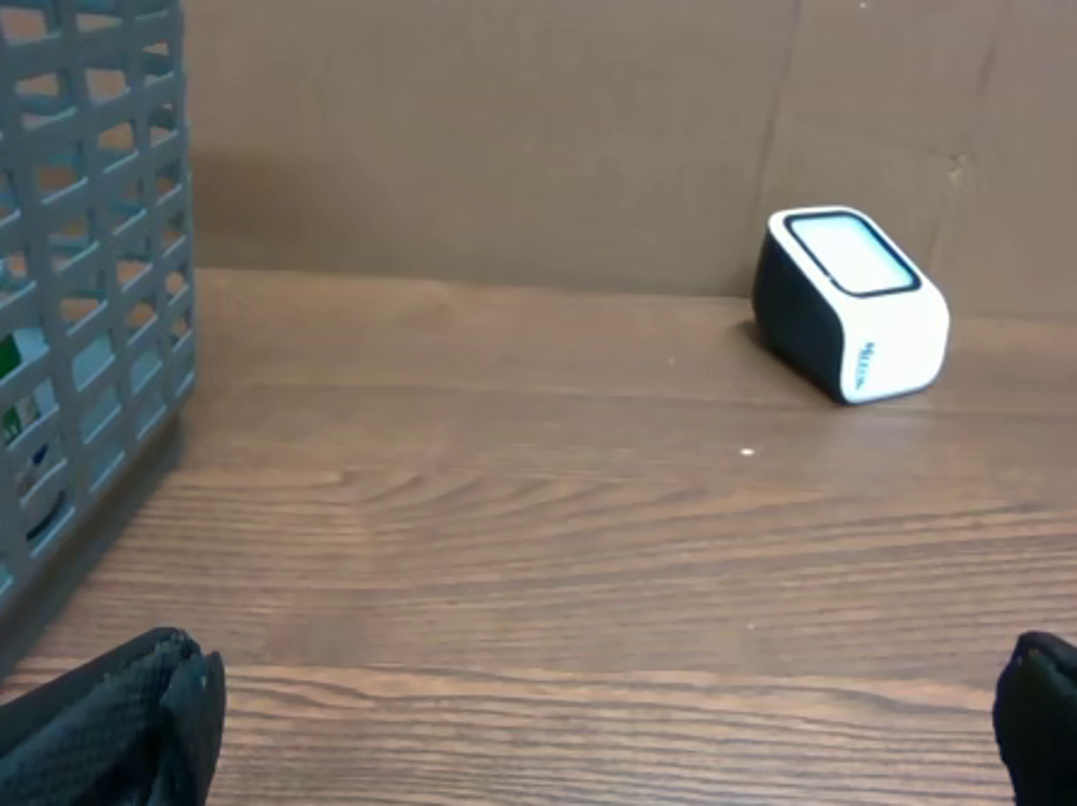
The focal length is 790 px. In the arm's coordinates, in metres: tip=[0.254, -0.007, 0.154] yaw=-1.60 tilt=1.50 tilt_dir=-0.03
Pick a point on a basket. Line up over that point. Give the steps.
Basket: pixel (3, 360)
Spot straight below the gripper: below the picture
Gap right in the picture ≈ -0.182 m
Gap up in the picture ≈ 0.155 m
Picture right, in the arm's axes = (cos(yaw), sin(yaw)) = (cos(-1.60), sin(-1.60)) = (-0.029, -1.000)
Picture up, in the arm's axes = (-sin(yaw), cos(yaw)) = (1.000, -0.029)
Move = gap right × picture right + gap up × picture up = -0.182 × (-0.029, -1.000) + 0.155 × (1.000, -0.029) = (0.160, 0.178) m
New position = tip + move = (0.254, -0.007) + (0.160, 0.178) = (0.414, 0.171) m
Length of the move = √(0.160² + 0.178²) = 0.239 m
Lined up already (within 0.02 m)? 0.239 ≥ 0.02, so no
